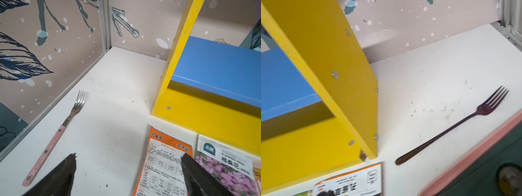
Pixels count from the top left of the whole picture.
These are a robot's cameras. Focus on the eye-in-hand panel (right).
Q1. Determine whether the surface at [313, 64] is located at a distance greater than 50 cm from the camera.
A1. Nope.

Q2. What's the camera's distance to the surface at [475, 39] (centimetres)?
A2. Approximately 45.2 cm.

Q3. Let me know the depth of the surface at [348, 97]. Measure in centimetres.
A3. Maybe 28.2 cm.

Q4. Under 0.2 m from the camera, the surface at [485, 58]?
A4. Nope.

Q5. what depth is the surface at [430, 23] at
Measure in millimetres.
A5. I'd estimate 532 mm.

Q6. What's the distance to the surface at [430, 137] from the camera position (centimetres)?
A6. It's roughly 30.7 cm from the lens.

